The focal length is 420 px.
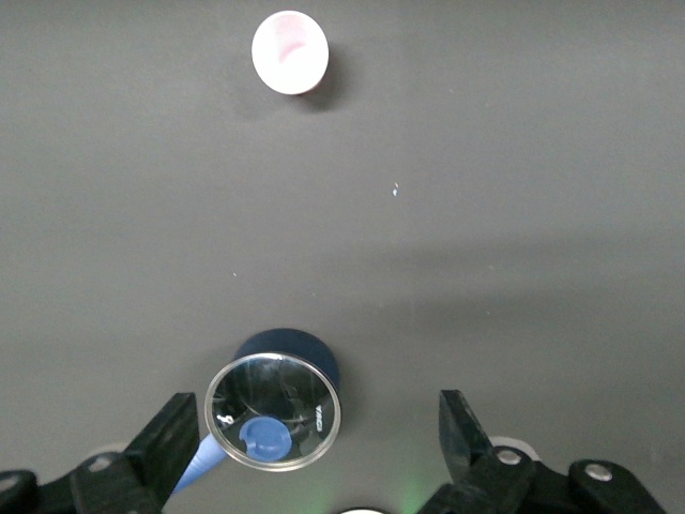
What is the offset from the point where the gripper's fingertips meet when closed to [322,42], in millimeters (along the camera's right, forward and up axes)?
(-12, 241, 278)

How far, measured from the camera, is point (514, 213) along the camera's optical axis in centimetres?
52.9

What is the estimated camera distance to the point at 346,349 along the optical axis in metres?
0.587

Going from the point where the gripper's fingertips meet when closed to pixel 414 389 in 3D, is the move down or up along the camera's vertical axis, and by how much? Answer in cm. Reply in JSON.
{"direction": "down", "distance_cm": 12.3}

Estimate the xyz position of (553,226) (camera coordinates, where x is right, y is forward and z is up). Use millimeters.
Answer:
(268, 532, 45)

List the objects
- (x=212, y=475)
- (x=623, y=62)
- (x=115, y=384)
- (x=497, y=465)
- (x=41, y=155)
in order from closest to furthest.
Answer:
(x=497, y=465), (x=623, y=62), (x=41, y=155), (x=115, y=384), (x=212, y=475)

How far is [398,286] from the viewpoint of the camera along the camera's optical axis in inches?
22.01

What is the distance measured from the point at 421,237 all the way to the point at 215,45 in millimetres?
339

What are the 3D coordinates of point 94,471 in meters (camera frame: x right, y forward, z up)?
(-0.062, 0.102, -0.052)

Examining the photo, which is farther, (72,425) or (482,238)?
(72,425)

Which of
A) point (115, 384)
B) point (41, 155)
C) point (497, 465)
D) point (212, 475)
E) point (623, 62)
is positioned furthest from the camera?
point (212, 475)

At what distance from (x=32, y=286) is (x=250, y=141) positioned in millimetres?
371

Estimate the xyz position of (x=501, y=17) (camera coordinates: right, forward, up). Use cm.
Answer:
(17.7, 46.7, 27.7)

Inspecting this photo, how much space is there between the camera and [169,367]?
60.1cm

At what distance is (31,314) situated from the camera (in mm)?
582

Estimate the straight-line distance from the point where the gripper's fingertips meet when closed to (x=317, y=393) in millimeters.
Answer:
381

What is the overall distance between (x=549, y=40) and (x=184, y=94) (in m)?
0.433

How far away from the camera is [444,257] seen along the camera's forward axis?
0.547 meters

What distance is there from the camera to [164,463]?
123 millimetres

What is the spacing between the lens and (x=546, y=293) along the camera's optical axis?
55.8 centimetres

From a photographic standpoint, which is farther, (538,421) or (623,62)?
(538,421)

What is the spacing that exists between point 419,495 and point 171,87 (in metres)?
0.685

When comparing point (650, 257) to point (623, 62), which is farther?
point (650, 257)

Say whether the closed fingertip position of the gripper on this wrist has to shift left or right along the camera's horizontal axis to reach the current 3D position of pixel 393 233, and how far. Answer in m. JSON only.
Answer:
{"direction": "right", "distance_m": 0.072}

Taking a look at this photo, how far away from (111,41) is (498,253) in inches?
21.24

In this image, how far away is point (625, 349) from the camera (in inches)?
22.74

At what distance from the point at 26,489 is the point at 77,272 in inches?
21.76
